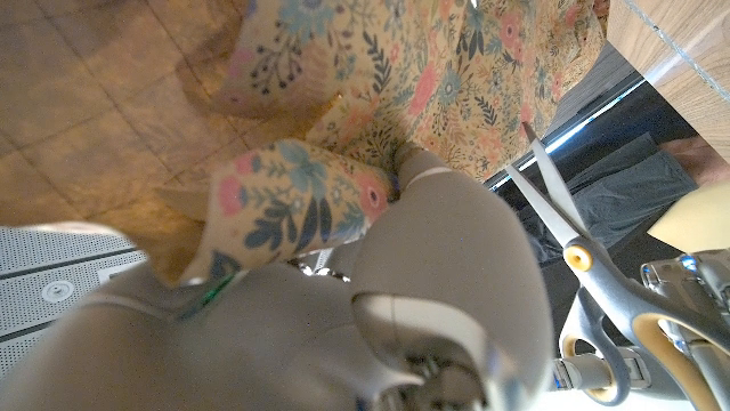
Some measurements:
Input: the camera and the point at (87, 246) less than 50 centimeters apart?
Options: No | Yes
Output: No
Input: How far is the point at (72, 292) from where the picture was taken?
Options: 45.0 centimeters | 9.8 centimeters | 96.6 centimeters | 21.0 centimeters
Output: 96.6 centimeters
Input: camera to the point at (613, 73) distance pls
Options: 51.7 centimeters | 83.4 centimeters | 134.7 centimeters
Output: 134.7 centimeters
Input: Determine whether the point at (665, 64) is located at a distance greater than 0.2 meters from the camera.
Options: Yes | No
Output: Yes
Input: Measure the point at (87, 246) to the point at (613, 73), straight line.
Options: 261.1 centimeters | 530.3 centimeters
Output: 261.1 centimeters
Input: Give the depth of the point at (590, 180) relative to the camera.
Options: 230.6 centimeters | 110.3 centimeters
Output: 110.3 centimeters
